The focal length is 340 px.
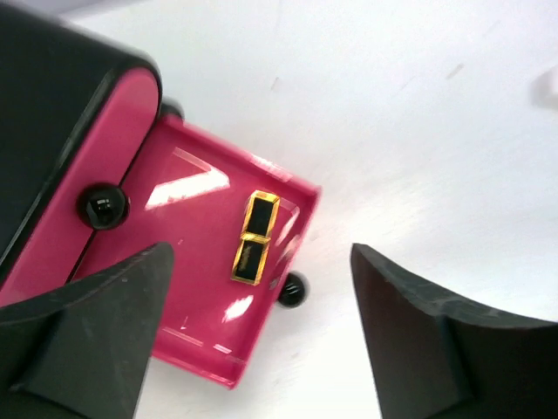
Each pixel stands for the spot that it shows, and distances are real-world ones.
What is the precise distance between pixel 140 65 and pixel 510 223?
37.5cm

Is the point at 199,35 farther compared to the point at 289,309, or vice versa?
the point at 199,35

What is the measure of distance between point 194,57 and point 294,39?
11.9cm

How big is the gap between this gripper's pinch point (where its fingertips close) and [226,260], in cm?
15.0

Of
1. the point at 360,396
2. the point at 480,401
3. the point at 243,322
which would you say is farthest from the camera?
the point at 360,396

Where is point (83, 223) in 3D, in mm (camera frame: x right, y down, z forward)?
(-121, 7, 218)

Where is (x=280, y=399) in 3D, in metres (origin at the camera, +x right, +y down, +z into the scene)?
(0.007, 0.178, 0.326)

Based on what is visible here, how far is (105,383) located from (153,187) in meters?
0.22

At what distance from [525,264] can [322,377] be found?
236 millimetres

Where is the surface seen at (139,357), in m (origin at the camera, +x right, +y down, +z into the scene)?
(-0.046, 0.050, 0.117)

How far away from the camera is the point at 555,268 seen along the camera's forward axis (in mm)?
344

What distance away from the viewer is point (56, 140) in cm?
18.8

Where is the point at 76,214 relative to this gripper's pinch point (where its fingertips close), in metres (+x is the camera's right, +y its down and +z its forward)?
(-0.115, -0.016, 0.059)

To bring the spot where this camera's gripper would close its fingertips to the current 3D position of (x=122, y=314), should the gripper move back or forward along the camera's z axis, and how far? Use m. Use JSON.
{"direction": "back", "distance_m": 0.046}

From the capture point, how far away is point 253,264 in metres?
0.28

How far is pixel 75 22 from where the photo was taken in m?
0.41

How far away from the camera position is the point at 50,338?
0.233 ft

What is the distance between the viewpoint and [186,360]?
0.26m

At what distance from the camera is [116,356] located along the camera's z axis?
100mm

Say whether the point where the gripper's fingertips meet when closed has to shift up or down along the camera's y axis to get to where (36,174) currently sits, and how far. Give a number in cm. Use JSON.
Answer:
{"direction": "up", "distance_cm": 3.8}

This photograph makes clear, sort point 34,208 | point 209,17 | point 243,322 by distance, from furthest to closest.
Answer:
point 209,17 > point 243,322 > point 34,208

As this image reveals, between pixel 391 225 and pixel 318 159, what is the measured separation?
0.341 feet

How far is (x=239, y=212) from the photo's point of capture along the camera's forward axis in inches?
11.82

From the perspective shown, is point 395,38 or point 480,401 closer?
point 480,401

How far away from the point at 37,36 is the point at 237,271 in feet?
0.67

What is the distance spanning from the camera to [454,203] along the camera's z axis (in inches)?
14.17
